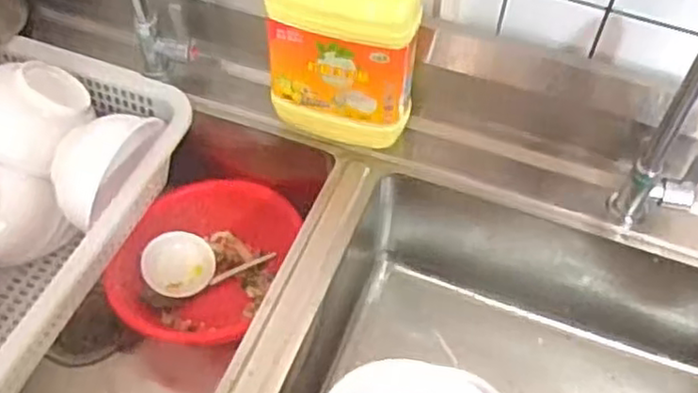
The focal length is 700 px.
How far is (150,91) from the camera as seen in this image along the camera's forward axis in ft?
2.731

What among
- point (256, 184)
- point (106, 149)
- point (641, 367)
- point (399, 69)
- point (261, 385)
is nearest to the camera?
point (261, 385)

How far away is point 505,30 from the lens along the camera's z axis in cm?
74.2

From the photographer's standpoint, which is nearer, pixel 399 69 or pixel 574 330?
pixel 399 69

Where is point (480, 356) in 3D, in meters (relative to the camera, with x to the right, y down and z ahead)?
(0.160, 0.193, 0.843)

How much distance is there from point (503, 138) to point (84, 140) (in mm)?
457

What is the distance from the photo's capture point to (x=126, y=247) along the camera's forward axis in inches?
33.43

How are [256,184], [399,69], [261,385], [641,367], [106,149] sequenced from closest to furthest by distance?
[261,385] → [399,69] → [106,149] → [641,367] → [256,184]

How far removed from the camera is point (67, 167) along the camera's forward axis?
75.8 cm

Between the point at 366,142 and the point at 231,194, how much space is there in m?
0.240

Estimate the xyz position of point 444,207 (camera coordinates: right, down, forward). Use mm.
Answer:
(107, 12, 773)

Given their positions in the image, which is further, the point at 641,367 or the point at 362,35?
the point at 641,367

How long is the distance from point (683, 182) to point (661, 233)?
6.5cm

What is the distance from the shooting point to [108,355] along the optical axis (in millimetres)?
857

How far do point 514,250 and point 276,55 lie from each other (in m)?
0.342

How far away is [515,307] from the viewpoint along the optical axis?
2.817ft

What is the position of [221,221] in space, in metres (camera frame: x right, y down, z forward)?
(-0.164, 0.032, 0.923)

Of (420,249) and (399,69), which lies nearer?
(399,69)

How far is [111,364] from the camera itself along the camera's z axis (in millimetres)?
849

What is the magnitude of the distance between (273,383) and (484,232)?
300 millimetres

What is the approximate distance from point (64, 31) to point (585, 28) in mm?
649

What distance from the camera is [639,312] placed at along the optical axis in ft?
2.615

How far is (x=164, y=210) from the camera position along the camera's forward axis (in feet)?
2.897
